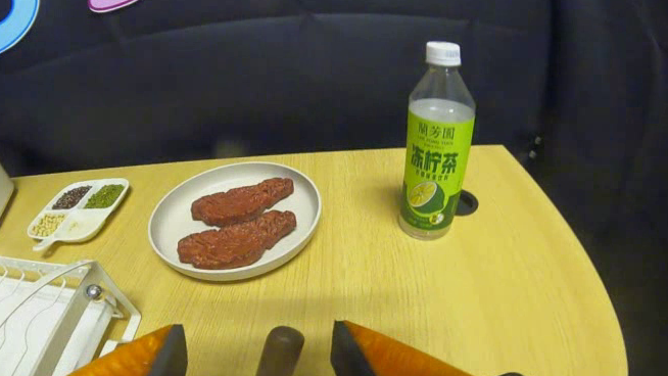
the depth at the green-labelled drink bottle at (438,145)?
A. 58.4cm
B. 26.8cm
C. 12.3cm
B
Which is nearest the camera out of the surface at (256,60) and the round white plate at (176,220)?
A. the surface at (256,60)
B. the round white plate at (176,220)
B
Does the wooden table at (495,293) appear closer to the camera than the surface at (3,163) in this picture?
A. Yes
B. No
A
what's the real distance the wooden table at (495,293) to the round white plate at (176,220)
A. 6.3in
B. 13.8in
B
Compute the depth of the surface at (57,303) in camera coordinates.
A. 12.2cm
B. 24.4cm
B
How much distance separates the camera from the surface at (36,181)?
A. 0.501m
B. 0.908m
A
